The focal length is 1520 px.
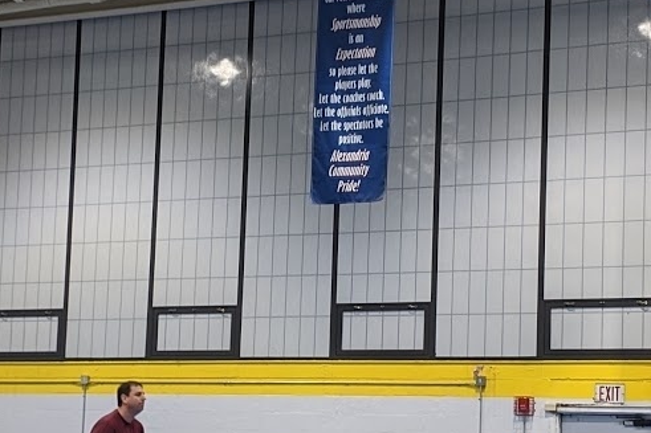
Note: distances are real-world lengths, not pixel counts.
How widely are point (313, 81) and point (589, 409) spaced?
5520mm

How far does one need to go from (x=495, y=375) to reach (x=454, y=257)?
5.18ft

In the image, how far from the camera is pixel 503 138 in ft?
62.3

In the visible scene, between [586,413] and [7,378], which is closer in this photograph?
[586,413]

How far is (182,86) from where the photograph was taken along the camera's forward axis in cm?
2095

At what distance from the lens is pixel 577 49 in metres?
18.8

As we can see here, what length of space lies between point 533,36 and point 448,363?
4.20 metres

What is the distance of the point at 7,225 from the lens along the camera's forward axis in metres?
21.8

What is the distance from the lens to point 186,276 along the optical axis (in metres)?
20.5

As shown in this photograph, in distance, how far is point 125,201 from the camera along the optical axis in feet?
69.0

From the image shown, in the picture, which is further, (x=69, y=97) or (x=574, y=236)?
(x=69, y=97)

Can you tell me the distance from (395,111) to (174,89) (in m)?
3.28

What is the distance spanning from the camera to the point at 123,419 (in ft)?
43.8

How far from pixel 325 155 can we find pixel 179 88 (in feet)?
11.2

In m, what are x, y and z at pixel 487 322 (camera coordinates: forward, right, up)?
(18.70, 1.99, -1.31)

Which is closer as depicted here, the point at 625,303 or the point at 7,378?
the point at 625,303

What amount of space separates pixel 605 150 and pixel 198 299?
5.77 meters

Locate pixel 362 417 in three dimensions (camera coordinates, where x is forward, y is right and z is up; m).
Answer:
(19.07, 0.47, -2.54)

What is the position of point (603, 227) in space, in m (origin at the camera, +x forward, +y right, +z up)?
(18.27, 3.33, -0.13)

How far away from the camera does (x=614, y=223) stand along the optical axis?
1821cm

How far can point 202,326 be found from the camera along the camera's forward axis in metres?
20.3
